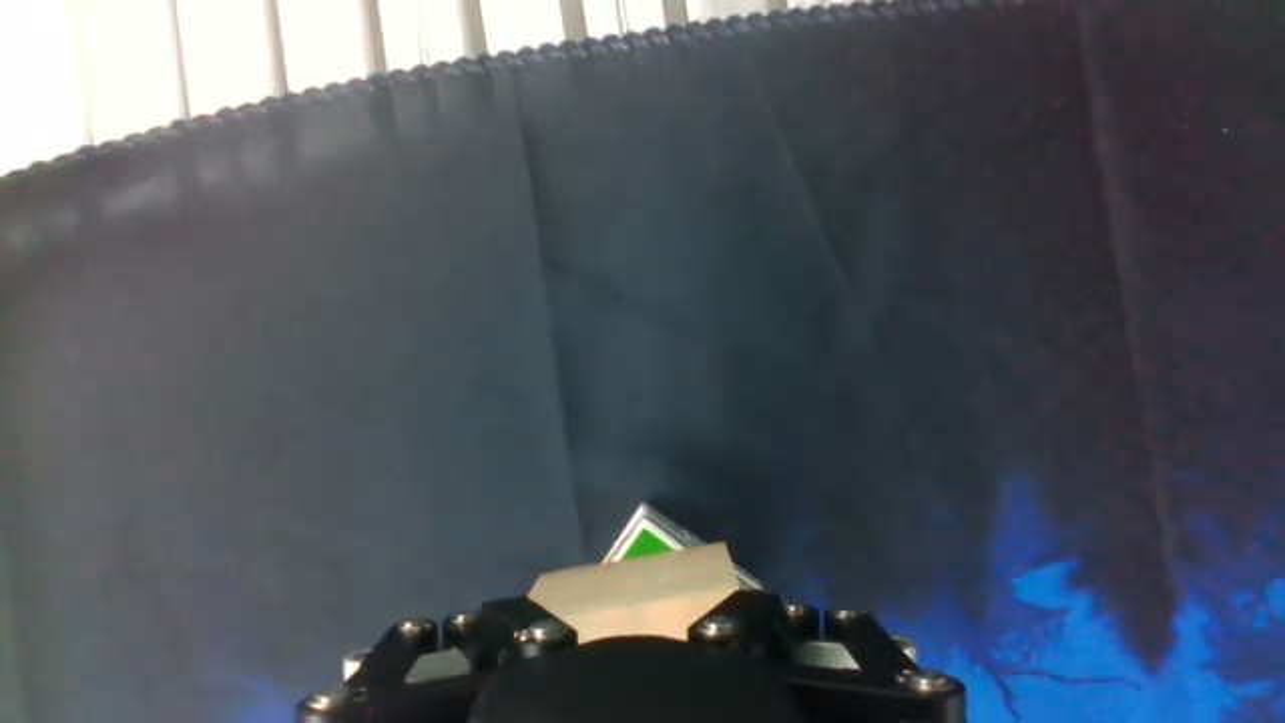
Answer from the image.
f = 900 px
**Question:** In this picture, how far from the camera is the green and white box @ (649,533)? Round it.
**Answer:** Approximately 30 cm.

